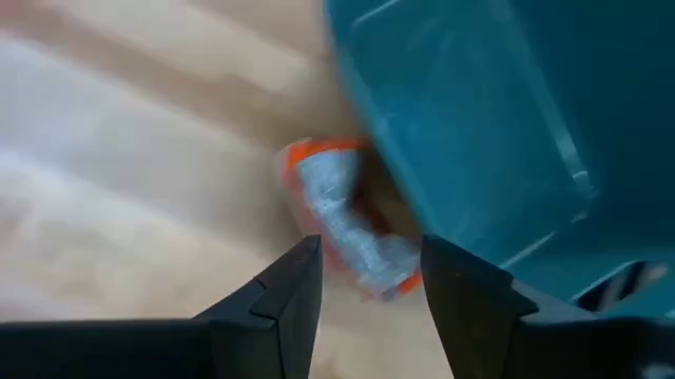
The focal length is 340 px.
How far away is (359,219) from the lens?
142mm

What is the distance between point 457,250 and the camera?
0.307ft

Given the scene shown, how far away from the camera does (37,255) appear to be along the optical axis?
0.468 feet

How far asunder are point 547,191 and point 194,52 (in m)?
0.179

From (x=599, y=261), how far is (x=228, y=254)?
6.64 inches

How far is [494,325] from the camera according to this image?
0.065 meters

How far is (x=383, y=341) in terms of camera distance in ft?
0.531

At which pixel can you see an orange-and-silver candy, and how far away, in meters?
[343, 215], 0.135 meters

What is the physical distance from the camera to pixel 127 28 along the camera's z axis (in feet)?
0.478

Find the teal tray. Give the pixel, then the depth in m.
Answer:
(475, 126), 0.165 m

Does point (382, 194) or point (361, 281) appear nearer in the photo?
point (361, 281)

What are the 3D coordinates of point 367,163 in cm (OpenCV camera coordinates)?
(1.1, -1.2, 15.9)

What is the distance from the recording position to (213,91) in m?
0.150

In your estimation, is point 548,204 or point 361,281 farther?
point 548,204

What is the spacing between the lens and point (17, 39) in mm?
141

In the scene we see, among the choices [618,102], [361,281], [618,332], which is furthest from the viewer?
[618,102]

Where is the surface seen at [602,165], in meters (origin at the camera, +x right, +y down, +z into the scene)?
(0.128, -0.012, 0.170)

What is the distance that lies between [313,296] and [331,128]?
89mm

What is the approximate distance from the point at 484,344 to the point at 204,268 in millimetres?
122
